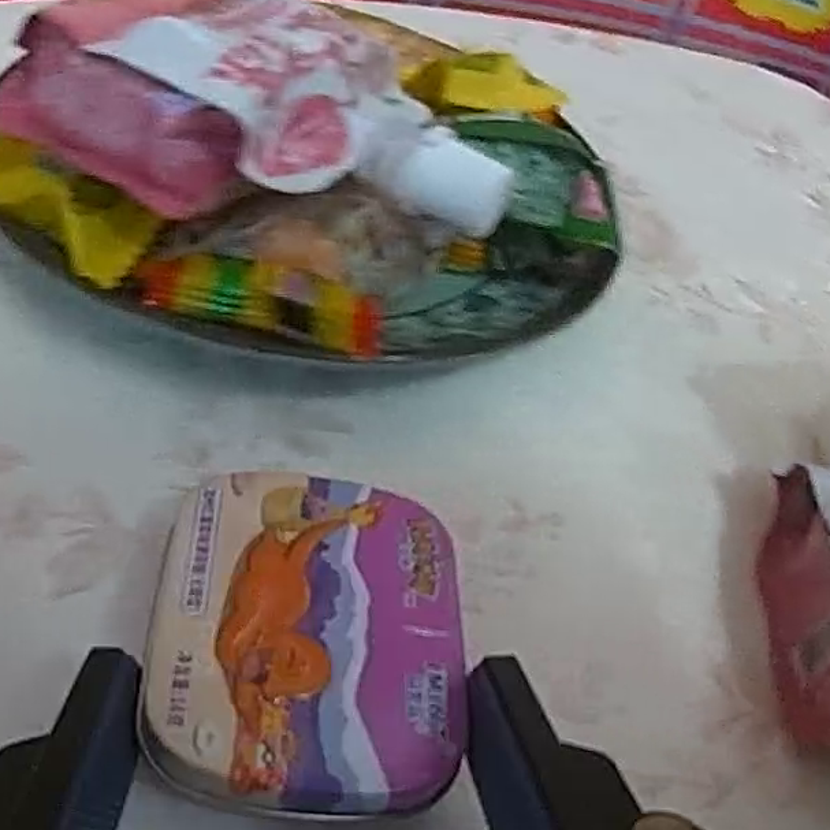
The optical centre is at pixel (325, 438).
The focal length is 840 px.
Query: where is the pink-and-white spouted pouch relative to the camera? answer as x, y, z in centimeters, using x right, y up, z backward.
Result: (-0.8, 6.1, -13.4)
